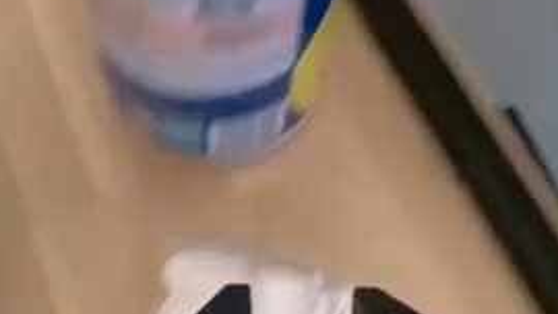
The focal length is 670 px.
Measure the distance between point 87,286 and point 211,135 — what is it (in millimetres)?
86

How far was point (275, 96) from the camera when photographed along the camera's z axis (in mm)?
274

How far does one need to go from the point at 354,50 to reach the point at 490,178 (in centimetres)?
9.5

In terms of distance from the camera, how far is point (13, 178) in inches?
12.08

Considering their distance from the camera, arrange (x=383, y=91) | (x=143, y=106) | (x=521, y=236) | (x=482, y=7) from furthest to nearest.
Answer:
(x=482, y=7)
(x=383, y=91)
(x=521, y=236)
(x=143, y=106)

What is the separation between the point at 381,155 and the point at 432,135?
0.093 ft

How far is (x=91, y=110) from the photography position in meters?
0.33

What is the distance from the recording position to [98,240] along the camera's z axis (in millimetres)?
296

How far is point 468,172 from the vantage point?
0.32 m

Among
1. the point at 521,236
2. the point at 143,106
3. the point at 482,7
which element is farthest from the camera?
the point at 482,7

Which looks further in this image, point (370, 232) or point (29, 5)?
point (29, 5)

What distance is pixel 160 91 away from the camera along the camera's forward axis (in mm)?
258

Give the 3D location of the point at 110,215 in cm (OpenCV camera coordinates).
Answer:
(-7.7, 2.7, 30.2)

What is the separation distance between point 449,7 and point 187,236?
126.7 centimetres

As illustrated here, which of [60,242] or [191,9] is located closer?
[191,9]

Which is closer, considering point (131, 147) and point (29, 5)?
point (131, 147)

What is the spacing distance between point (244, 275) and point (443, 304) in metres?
0.09

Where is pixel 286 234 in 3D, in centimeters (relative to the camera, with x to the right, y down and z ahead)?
(0.3, 3.5, 30.4)

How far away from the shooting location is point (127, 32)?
9.11 inches

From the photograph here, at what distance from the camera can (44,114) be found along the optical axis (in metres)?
0.32

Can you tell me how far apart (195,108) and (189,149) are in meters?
0.04

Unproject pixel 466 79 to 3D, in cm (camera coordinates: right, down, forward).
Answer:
(9.0, -3.7, 33.3)

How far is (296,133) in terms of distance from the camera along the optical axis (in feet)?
1.07
